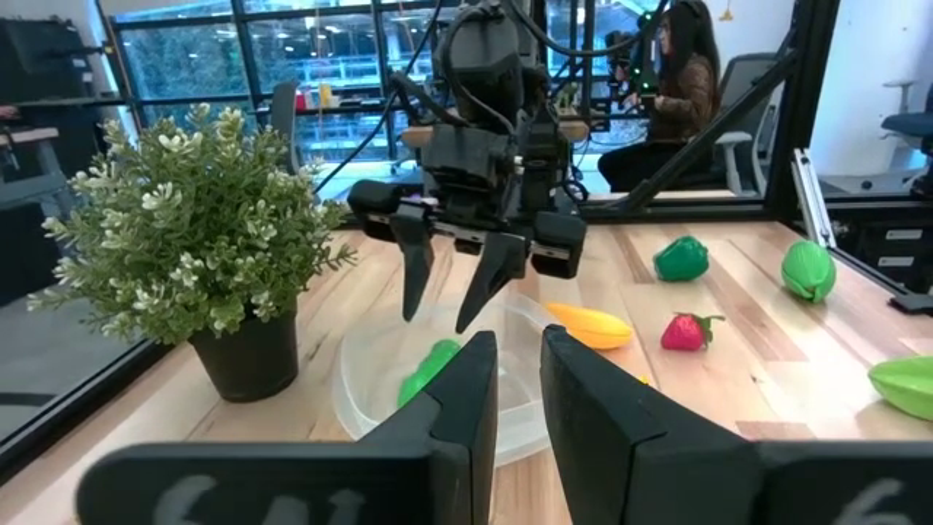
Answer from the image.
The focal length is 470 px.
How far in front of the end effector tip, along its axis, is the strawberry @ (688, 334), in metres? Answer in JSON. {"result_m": 0.271}
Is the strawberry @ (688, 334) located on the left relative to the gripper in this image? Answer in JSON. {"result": false}
